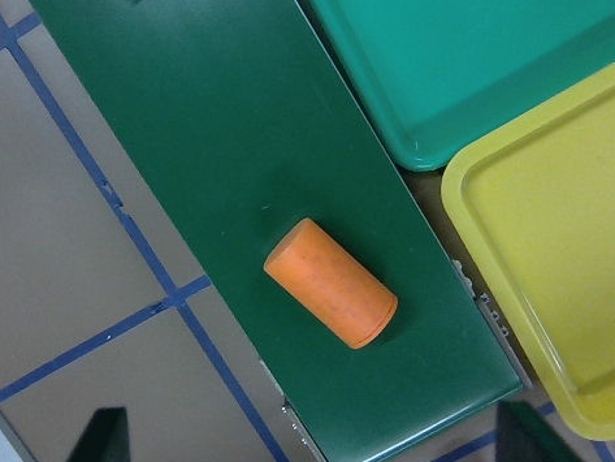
Euclidean distance to the cylinder at 308,264 from fingertips	23.7 cm
Euclidean distance to the green tray at 202,63 from fingertips	28.9 cm
Euclidean distance to the yellow tray at 561,201 from fingertips	38.5 cm
